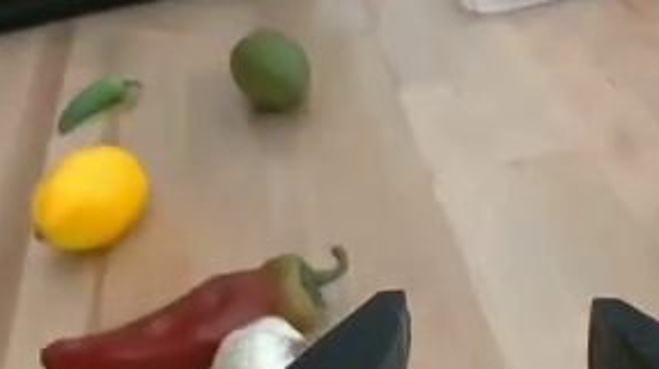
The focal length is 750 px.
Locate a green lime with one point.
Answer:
(272, 69)

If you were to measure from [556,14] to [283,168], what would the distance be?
0.771ft

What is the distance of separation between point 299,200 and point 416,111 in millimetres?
101

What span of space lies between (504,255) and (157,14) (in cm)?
40.0

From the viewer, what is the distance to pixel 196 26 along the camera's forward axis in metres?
0.62

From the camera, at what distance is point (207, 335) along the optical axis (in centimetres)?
34.1

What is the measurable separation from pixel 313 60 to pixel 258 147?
9.9 centimetres

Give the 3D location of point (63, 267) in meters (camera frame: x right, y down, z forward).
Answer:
(-0.145, 0.046, 0.438)

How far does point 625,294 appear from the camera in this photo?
340 millimetres

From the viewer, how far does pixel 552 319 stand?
339mm

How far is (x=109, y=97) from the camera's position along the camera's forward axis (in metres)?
0.55

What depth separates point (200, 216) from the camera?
1.460 feet

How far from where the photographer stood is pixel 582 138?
42.8cm

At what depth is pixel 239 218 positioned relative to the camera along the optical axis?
438 mm

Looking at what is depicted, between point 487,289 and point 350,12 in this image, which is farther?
point 350,12

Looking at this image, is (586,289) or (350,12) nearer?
(586,289)

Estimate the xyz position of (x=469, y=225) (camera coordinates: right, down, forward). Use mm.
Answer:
(76, 22, 395)

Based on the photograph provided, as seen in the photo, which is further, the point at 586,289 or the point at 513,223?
the point at 513,223
